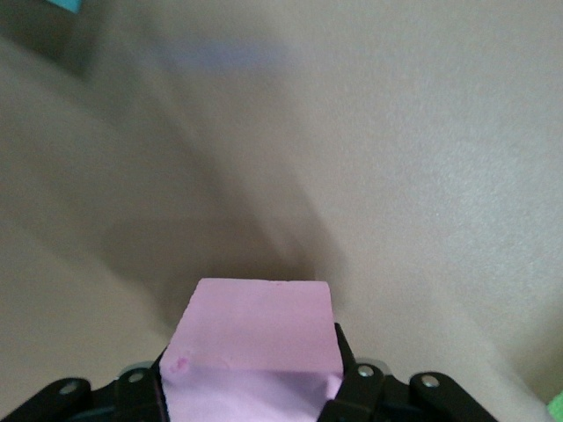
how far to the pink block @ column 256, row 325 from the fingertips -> 3.2 cm
